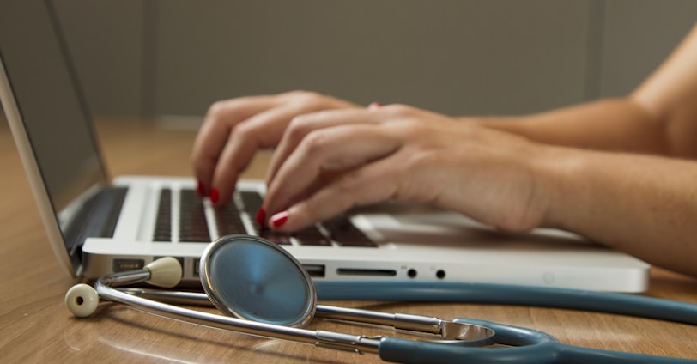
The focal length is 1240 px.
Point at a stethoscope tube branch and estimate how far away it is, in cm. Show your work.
Pixel: (231, 322)
Opposite edges: (94, 288), (378, 350)
Span in the image = √((378 − 94)² + (350 − 288)²) = 291 px
Actual span ≈ 9.5 cm
Depth = focal length × actual span ÷ span in the image = 1240 × 9.5 ÷ 291 = 40.5 cm
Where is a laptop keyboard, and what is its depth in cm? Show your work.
Pixel: (237, 225)
Opposite edges: (158, 213), (376, 245)
Span in the image = √((376 − 158)² + (245 − 213)²) = 220 px
Actual span ≈ 10.3 cm
Depth = focal length × actual span ÷ span in the image = 1240 × 10.3 ÷ 220 = 58.1 cm
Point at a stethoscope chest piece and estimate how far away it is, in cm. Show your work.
Pixel: (257, 282)
Opposite edges: (203, 254), (314, 309)
Span in the image = √((314 − 203)² + (309 − 254)²) = 124 px
Actual span ≈ 4.3 cm
Depth = focal length × actual span ÷ span in the image = 1240 × 4.3 ÷ 124 = 43.0 cm
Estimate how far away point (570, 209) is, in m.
0.57
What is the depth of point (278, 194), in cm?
57.7
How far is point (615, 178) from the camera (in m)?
0.57
